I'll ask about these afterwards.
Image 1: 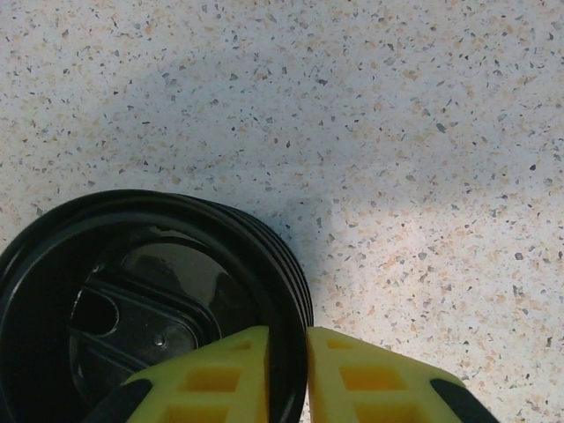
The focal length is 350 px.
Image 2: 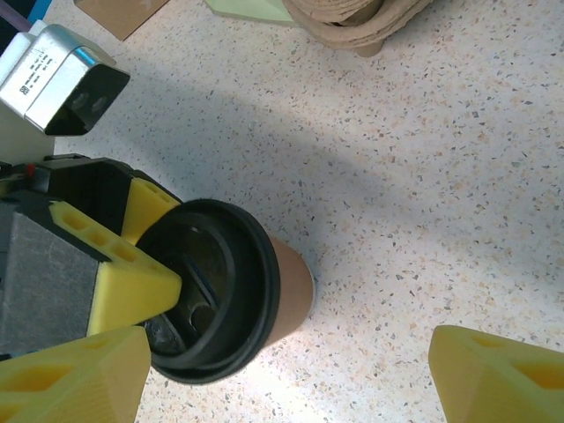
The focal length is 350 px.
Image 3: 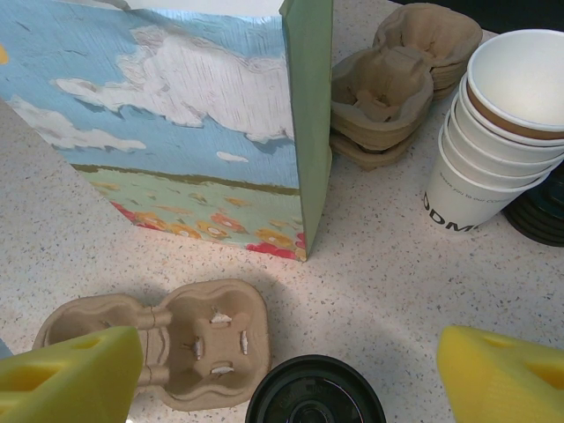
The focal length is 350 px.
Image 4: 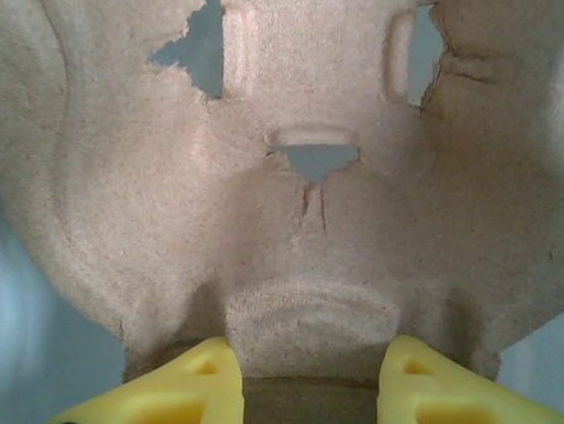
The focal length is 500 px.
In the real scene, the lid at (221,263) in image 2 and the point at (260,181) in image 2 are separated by 5 in, point to point.
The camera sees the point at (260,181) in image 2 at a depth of 11 in.
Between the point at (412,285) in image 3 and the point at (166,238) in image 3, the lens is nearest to the point at (412,285) in image 3.
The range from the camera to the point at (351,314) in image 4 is 3 in.
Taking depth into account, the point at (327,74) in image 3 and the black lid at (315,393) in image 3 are 8 in apart.
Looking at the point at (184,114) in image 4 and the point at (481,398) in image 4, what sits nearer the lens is the point at (481,398) in image 4.
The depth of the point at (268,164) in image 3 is 9 in.
